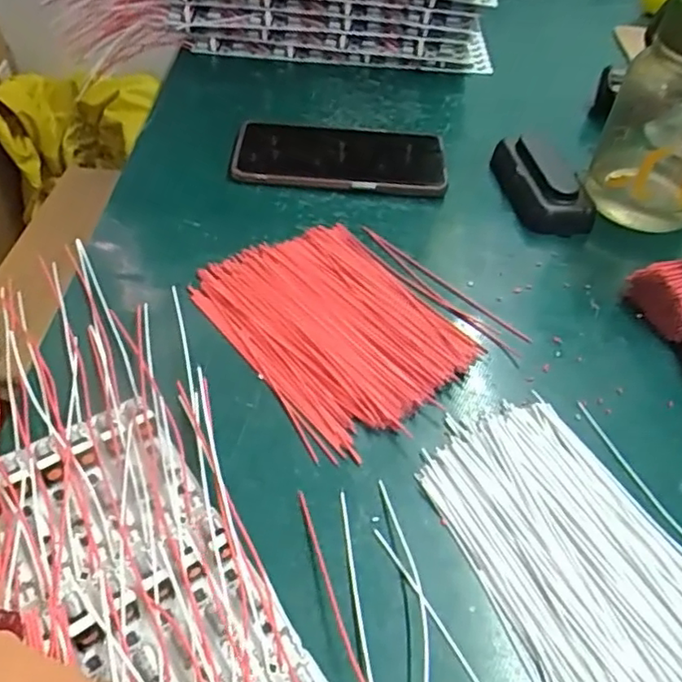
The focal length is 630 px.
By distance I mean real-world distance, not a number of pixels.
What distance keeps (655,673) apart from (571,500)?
0.247 feet

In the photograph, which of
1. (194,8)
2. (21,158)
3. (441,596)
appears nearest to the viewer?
(441,596)

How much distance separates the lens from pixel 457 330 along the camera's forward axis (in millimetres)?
377

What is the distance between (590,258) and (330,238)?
183 mm

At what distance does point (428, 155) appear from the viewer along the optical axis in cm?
66.2

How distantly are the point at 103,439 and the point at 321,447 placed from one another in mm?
105

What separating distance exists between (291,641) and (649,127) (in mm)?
456

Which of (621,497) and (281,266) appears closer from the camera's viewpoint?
(621,497)

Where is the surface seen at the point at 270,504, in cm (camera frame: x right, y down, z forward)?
(-3.4, 7.8, 29.9)

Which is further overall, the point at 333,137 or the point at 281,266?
the point at 333,137

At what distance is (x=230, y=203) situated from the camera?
0.455m

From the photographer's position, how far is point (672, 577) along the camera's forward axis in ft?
0.908

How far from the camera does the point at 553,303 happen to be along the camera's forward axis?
0.401 m

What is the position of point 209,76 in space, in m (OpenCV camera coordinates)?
(-0.132, -0.266, 0.632)

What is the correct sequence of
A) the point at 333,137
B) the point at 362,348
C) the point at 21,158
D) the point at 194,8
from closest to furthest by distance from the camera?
the point at 362,348 → the point at 194,8 → the point at 333,137 → the point at 21,158

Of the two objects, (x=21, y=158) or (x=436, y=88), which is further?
(x=21, y=158)

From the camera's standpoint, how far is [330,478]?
30.9 cm

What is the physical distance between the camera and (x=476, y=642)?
0.263 meters

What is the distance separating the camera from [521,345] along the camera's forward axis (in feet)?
1.241

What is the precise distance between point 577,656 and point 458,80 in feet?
1.698

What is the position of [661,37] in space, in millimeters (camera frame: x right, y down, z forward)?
(205, -194, 401)

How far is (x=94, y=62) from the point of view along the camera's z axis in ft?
2.324

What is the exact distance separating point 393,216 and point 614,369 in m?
0.186
